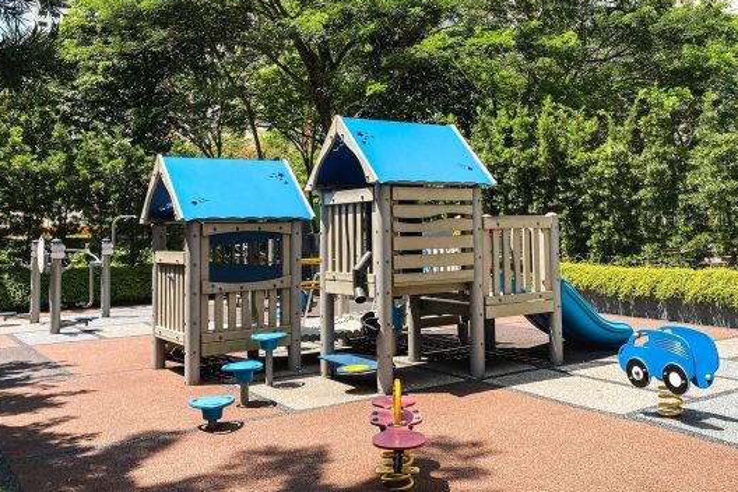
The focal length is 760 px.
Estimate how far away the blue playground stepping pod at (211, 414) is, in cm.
625.8
